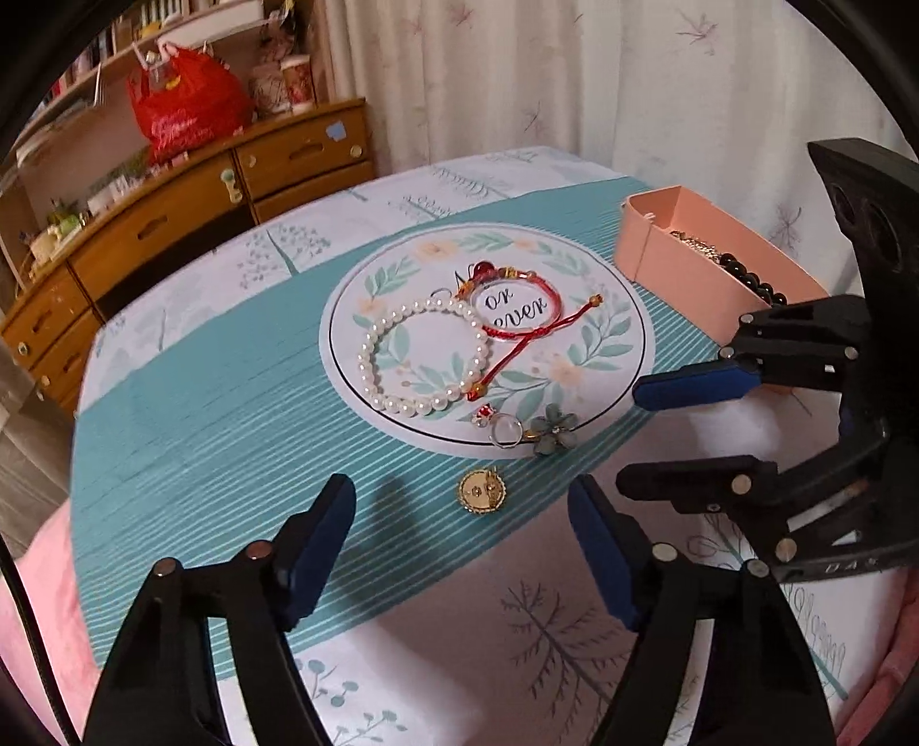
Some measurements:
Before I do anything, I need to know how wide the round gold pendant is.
1.9cm
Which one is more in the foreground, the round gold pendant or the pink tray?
the round gold pendant
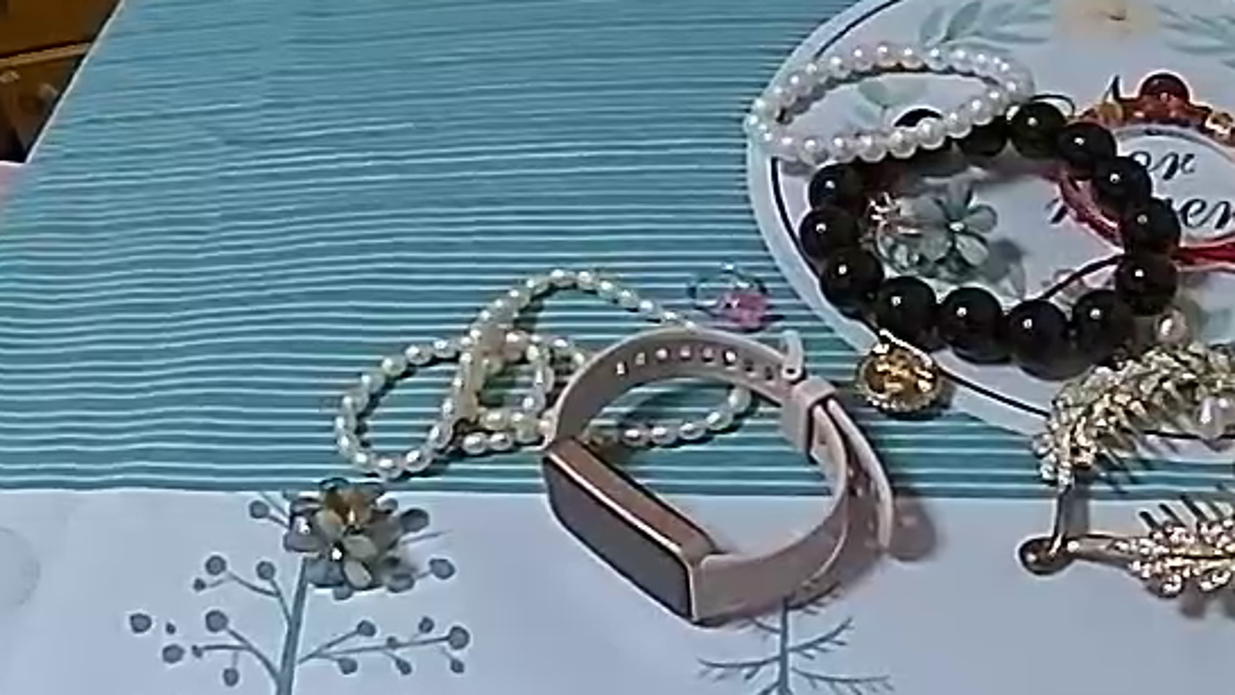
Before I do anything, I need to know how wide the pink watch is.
5.8cm
